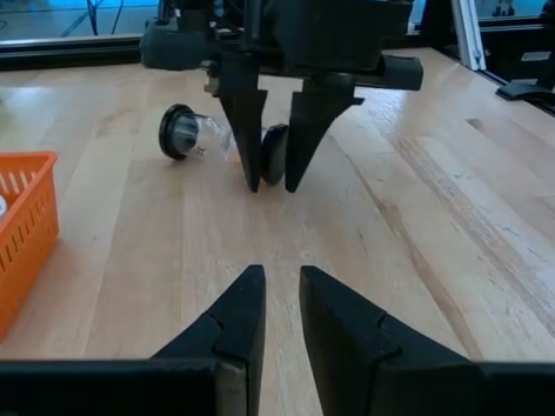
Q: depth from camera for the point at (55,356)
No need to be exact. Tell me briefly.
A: Relative to the camera, the point at (55,356) sits at a depth of 7in.
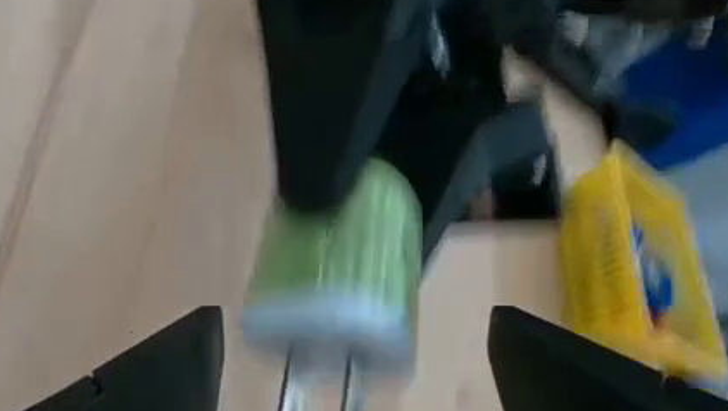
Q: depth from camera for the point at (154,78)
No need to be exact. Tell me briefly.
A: Relative to the camera, the point at (154,78) sits at a depth of 10in.
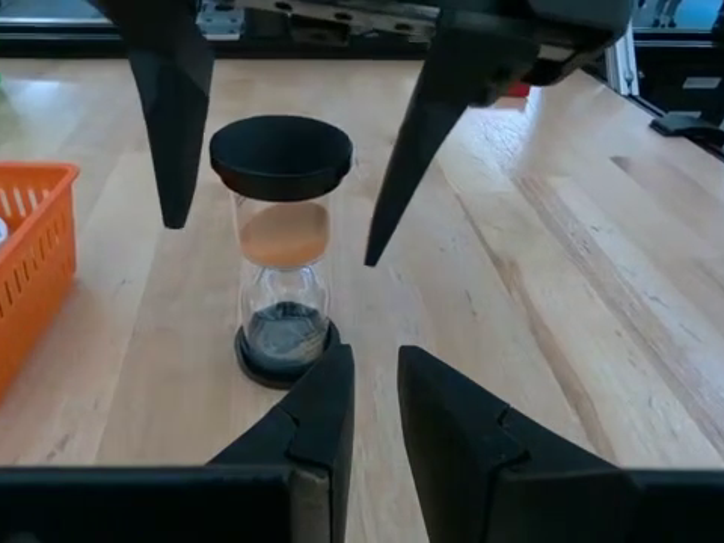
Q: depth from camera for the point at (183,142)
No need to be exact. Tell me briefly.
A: Relative to the camera, the point at (183,142) sits at a depth of 6in.
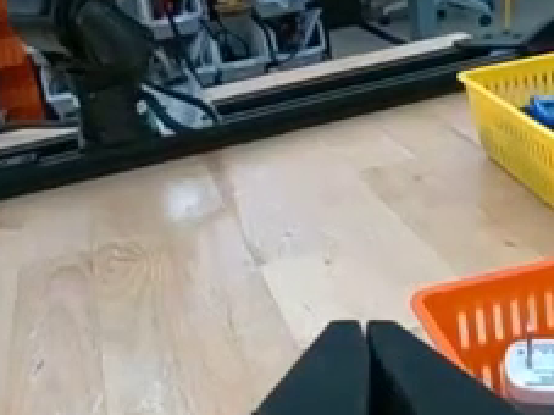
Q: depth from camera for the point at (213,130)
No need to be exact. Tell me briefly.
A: Relative to the camera, the point at (213,130) sits at a depth of 25in.
